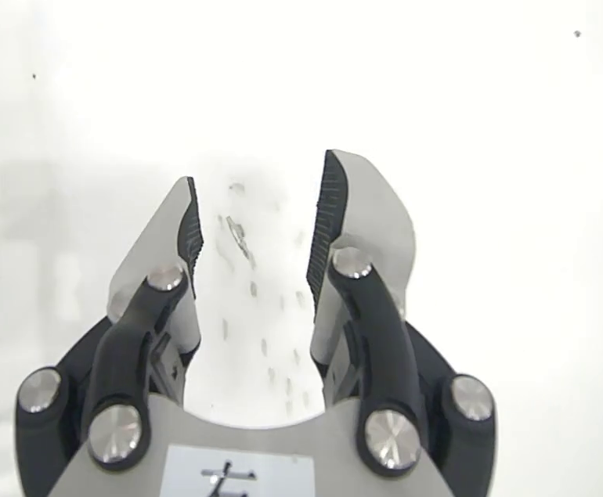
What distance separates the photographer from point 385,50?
190 millimetres

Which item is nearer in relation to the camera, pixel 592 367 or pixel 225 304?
pixel 225 304

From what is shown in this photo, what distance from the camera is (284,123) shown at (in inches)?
7.00

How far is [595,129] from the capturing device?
0.251 m

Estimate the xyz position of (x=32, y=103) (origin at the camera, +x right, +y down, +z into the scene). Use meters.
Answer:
(-0.116, -0.061, 0.137)

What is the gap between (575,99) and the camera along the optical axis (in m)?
0.241

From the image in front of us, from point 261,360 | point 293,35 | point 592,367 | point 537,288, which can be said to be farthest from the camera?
point 592,367

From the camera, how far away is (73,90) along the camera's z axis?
5.58 inches

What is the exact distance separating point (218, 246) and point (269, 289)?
0.034 meters

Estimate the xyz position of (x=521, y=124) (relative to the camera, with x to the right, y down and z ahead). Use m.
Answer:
(0.131, -0.074, 0.229)

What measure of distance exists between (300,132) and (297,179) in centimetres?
2.3

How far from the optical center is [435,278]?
22.6 cm

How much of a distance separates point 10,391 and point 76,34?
16.6 cm

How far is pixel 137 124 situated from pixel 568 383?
31.1 centimetres

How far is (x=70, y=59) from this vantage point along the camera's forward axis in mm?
139

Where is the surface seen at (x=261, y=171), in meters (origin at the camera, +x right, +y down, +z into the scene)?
(-0.018, -0.037, 0.178)

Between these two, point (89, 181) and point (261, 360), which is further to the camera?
point (261, 360)

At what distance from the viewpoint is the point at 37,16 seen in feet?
0.427

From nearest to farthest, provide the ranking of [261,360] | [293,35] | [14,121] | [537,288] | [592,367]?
[14,121]
[293,35]
[261,360]
[537,288]
[592,367]

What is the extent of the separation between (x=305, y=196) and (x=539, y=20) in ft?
0.596

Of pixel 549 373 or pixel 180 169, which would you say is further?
pixel 549 373

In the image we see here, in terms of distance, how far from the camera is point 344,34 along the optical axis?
180 millimetres

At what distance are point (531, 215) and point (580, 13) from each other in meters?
0.132
